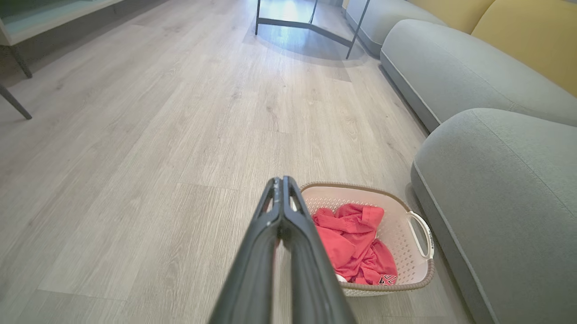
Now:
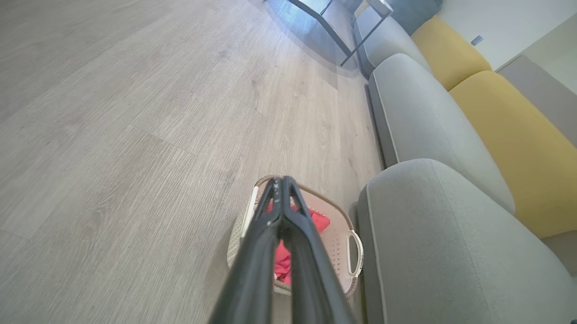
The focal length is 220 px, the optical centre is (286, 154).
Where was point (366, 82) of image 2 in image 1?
[378, 62]
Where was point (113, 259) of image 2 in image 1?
[195, 300]
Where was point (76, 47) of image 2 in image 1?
[121, 137]
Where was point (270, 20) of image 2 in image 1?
[266, 49]
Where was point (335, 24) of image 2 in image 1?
[327, 24]
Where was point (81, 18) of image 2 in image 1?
[118, 113]
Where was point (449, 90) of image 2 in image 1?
[470, 32]
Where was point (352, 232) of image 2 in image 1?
[411, 213]
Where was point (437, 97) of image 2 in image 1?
[458, 44]
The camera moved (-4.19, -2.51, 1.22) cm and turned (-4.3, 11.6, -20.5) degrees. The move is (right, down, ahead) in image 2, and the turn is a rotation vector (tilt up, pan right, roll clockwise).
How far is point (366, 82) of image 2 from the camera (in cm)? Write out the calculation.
Match in image 1: (378, 62)
Lens distortion: small
Corrected for the turn = (378, 62) rotated by (4.3, -11.6, 20.5) degrees = (359, 79)
Shift in x = 359 − 366 = -7 px, too small to triangulate
Estimated depth ≈ 180.9 cm
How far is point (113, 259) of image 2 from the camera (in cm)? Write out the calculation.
Match in image 1: (195, 300)
Lens distortion: too large to triangulate
Estimated depth ≈ 40.0 cm
